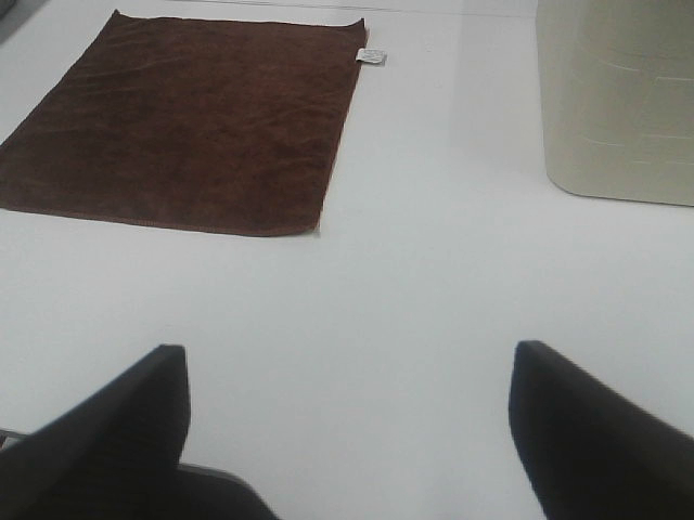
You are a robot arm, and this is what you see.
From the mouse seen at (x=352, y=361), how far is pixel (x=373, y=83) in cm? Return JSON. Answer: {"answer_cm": null}
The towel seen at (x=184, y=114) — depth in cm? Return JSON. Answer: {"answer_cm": 53.9}
